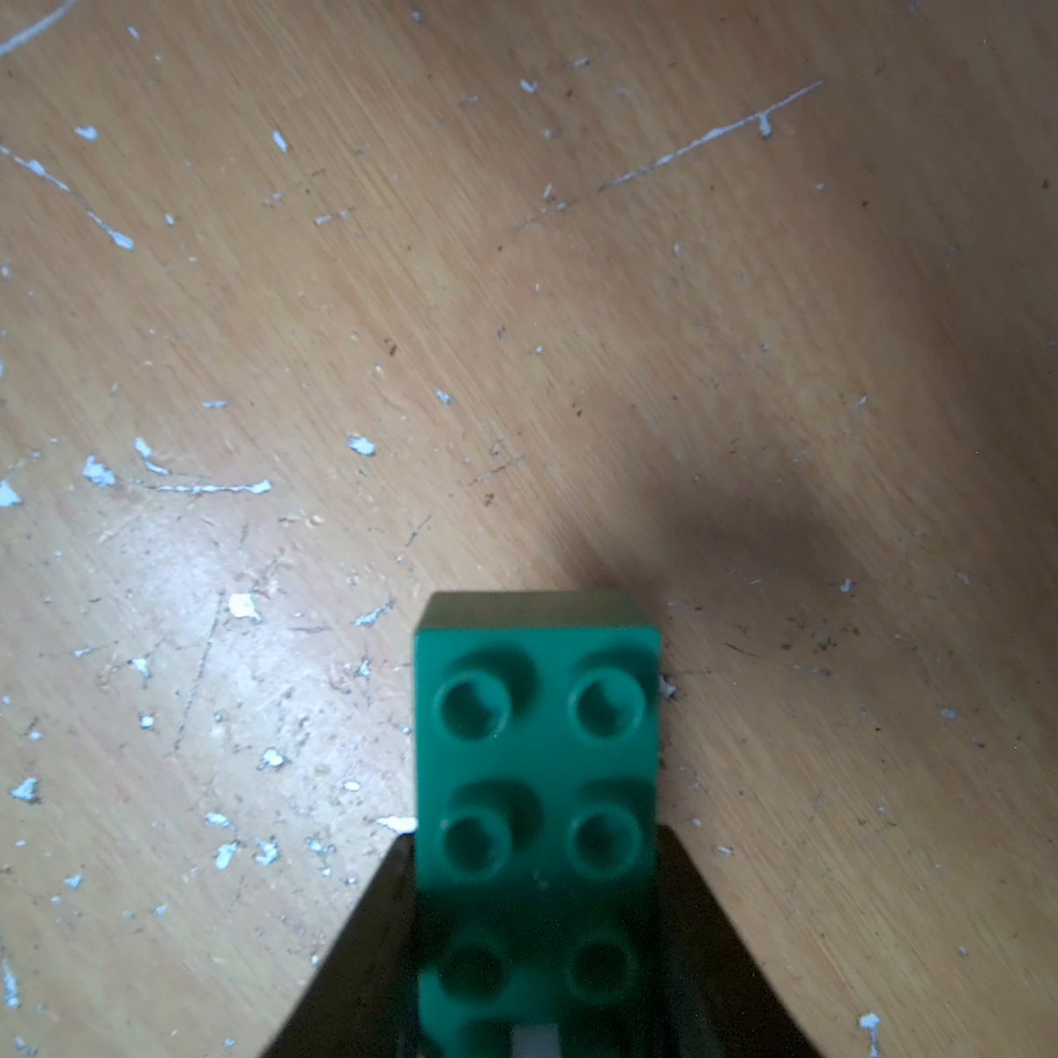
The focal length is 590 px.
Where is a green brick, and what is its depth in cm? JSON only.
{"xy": [533, 666], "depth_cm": 7.7}
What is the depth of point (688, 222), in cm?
15.3
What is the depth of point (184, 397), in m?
0.156
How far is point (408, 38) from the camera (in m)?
0.147
